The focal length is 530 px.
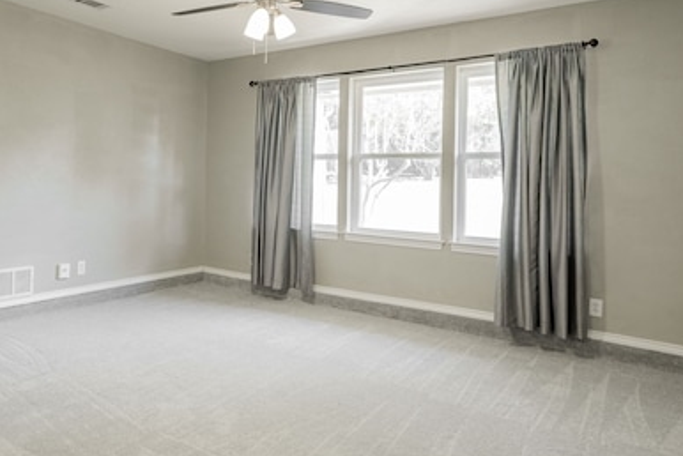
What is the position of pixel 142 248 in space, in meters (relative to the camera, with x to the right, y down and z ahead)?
(-2.09, 0.22, 5.36)

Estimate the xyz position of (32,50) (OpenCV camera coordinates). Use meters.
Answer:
(-2.63, -1.51, 4.08)

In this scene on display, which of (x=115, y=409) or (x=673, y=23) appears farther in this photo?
(x=673, y=23)

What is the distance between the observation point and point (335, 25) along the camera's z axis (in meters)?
4.64

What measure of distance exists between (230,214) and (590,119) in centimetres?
357

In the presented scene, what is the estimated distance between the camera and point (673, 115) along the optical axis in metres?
4.01

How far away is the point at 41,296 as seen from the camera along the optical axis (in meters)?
4.35

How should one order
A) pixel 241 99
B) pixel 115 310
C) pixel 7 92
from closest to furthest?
pixel 7 92 → pixel 115 310 → pixel 241 99

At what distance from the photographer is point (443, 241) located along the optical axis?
4.85 meters

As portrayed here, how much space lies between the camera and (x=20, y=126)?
4048mm

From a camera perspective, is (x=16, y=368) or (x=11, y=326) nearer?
(x=16, y=368)

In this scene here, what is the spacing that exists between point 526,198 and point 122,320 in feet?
11.1

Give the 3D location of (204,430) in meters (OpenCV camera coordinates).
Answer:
(-0.68, 0.98, 2.64)

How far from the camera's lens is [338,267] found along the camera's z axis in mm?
5356

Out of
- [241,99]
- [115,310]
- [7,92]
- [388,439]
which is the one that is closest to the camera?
[388,439]

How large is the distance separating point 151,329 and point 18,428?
174cm

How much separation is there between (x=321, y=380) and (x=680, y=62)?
3.23m

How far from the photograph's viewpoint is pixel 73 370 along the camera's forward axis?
3217 mm

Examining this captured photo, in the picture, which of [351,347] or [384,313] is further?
[384,313]

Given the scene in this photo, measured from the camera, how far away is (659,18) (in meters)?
3.99

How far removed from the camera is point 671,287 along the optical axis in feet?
13.5

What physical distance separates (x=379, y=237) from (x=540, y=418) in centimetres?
230

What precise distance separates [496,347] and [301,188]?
2244 mm
